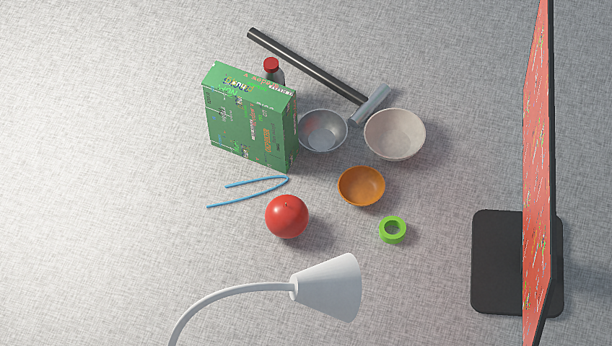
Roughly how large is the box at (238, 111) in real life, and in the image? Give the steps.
Actual span ≈ 19.5 cm
Edge pixels: (204, 98), (298, 135)
Apparent span = √((298 - 204)² + (135 - 98)²) = 101 px
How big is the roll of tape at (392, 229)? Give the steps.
Actual span ≈ 5.6 cm
Edge pixels: (392, 215), (392, 244)
Apparent span = 244 - 215 = 29 px
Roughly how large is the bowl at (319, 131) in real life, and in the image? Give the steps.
Actual span ≈ 9.7 cm
Edge pixels: (298, 131), (347, 131)
Apparent span = 347 - 298 = 49 px
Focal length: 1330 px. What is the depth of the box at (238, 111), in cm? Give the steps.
Distance = focal length × actual span / apparent span = 1330 × 19.5 / 101 = 256.8 cm
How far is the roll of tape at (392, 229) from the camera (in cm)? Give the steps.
Distance = focal length × actual span / apparent span = 1330 × 5.6 / 29 = 256.8 cm
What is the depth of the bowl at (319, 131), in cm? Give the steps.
Distance = focal length × actual span / apparent span = 1330 × 9.7 / 49 = 263.3 cm
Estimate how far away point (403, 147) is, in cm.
261.5
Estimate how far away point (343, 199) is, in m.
2.56
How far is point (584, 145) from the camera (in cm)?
261.1
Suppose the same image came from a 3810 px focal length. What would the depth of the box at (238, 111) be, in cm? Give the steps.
Distance = focal length × actual span / apparent span = 3810 × 19.5 / 101 = 735.6 cm
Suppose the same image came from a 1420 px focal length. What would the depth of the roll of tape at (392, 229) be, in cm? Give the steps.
Distance = focal length × actual span / apparent span = 1420 × 5.6 / 29 = 274.2 cm
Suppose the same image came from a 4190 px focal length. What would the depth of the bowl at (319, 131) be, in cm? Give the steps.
Distance = focal length × actual span / apparent span = 4190 × 9.7 / 49 = 829.4 cm
